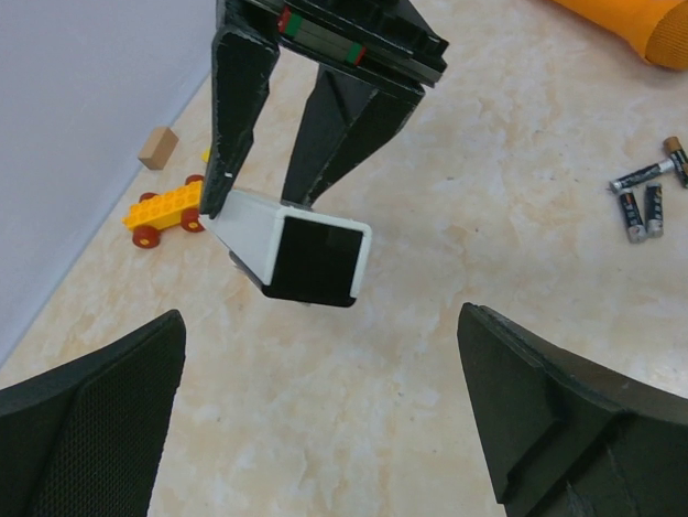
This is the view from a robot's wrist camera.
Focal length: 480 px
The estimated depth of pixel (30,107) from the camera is 51.1 cm.
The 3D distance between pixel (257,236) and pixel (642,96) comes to 39.2 cm.
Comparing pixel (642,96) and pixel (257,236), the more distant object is pixel (642,96).
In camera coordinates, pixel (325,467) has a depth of 34.2 cm.
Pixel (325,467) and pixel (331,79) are 26.8 cm apart.
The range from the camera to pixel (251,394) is 39.2 cm.
